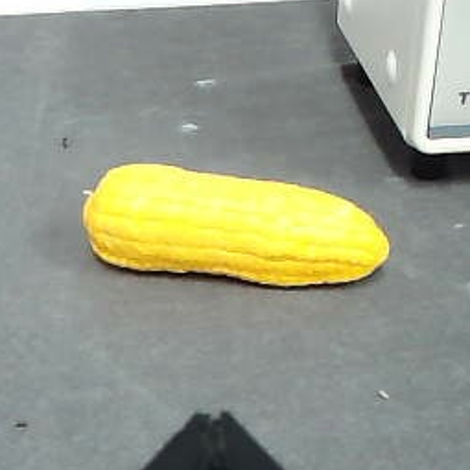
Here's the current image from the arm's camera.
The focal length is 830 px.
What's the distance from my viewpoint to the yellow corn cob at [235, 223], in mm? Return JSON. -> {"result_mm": 353}
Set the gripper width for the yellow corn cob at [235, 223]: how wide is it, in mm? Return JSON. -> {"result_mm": 44}
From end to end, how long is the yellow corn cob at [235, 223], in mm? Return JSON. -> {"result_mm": 136}
